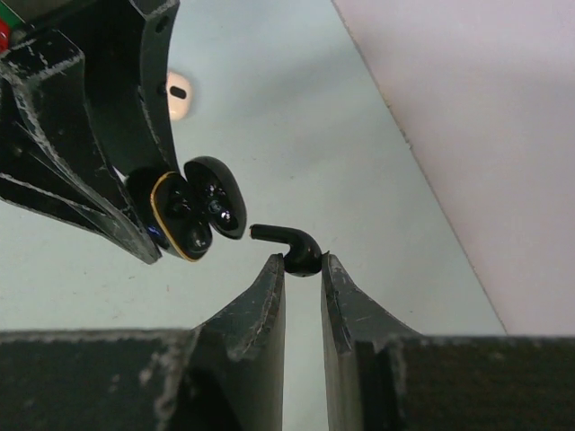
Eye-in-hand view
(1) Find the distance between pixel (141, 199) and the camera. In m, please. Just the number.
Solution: 0.179
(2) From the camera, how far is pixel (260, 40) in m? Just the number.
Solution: 0.534
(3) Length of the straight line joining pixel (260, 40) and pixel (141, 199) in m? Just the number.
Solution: 0.426
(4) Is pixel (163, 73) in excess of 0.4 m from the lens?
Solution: no
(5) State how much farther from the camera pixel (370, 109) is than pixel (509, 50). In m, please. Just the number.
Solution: 0.133
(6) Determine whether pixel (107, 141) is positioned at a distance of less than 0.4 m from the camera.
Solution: yes
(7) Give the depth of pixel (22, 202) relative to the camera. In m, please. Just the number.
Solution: 0.178
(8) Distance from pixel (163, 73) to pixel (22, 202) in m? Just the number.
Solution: 0.087
